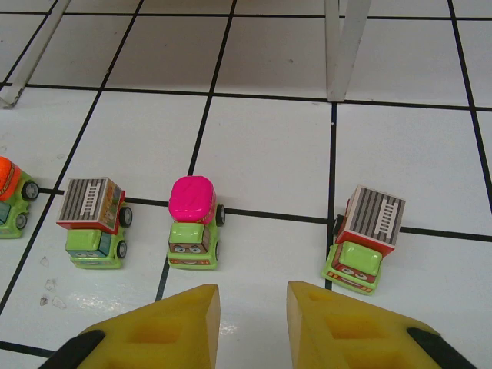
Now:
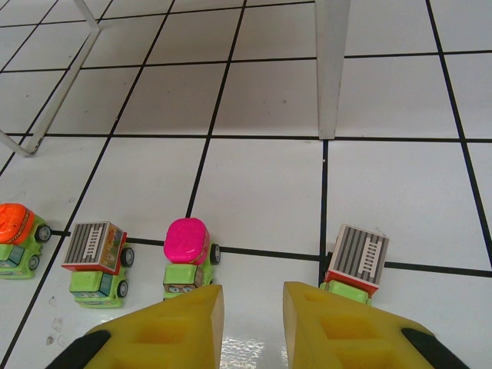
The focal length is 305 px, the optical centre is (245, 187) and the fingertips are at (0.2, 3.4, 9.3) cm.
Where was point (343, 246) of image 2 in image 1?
[359, 207]
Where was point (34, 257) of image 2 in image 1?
[22, 215]
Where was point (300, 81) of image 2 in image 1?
[307, 41]
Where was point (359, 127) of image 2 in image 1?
[368, 91]
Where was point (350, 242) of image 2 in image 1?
[367, 203]
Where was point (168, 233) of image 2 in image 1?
[173, 191]
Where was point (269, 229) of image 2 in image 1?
[276, 191]
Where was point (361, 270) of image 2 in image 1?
[377, 231]
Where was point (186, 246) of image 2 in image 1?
[193, 204]
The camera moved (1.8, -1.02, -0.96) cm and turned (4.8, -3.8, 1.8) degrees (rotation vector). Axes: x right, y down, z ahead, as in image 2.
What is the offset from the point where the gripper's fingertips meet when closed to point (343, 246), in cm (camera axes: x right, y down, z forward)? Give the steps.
Match in image 1: (359, 207)
Lens distortion: small
With the camera's turn undone = (359, 207) rotated by (-4.8, 3.8, -1.8) degrees = (385, 230)
Shift in x = 385 - 343 = 42 px
Pixels from centre = 385 - 245 = 140 px
Depth = (focal length * move right - pixels from centre * move ahead) / shift = (305 * 1.8 - 140 * (-0.96)) / 42 = (549 - (-134.4)) / 42 = 683.4 / 42 = 16.3 cm
Right of the camera = (x - centre x) * depth / focal length = (343 - 245) * 16.3 / 305 = 5.2 cm
Down from the camera = (y - centre y) * depth / focal length = (246 - 187) * 16.3 / 305 = 3.2 cm
From the fingertips = (right, down, depth) - fingertips = (5.2, 3.2, 16.3) - (0.2, 3.4, 9.3) = (5.0, -0.2, 7.0) cm
Between the fingers? no
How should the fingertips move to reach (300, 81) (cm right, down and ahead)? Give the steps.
Match in image 1: (307, 41)
Lens distortion: small
With the camera's turn undone = (307, 41) rotated by (-4.8, 3.8, -1.8) degrees = (322, 67)
Shift in x = 322 - 300 = 22 px
Pixels from centre = 322 - 245 = 77 px
Depth = (focal length * move right - pixels from centre * move ahead) / shift = (305 * 1.8 - 77 * (-0.96)) / 22 = (549 - (-73.92)) / 22 = 622.92 / 22 = 28.3 cm
Right of the camera = (x - centre x) * depth / focal length = (300 - 245) * 28.3 / 305 = 5.1 cm
Down from the camera = (y - centre y) * depth / focal length = (81 - 187) * 28.3 / 305 = -9.8 cm
From the fingertips = (right, down, depth) - fingertips = (5.1, -9.8, 28.3) - (0.2, 3.4, 9.3) = (4.9, -13.2, 19.0) cm
Between the fingers? no
